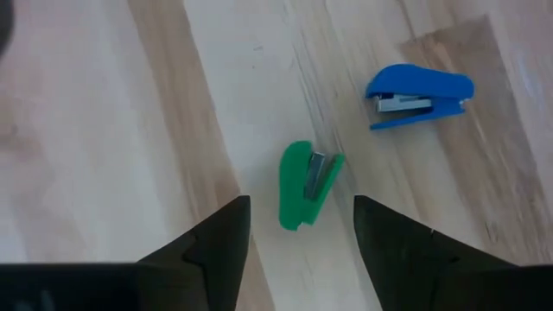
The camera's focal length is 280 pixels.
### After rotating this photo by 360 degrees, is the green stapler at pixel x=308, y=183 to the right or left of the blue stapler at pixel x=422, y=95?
left

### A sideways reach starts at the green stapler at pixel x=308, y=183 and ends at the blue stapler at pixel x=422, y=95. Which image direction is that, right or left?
right

